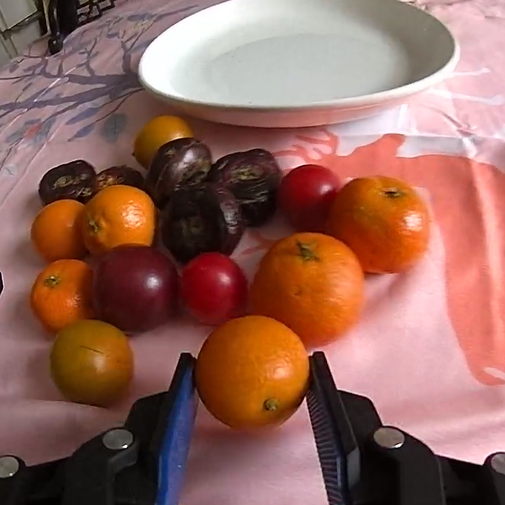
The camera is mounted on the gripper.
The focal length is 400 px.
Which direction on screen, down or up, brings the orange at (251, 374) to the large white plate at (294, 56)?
Up
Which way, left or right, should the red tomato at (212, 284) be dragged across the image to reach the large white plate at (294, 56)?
Right
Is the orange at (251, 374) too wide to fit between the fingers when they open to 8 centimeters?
No
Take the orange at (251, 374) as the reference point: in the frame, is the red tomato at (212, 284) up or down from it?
Up
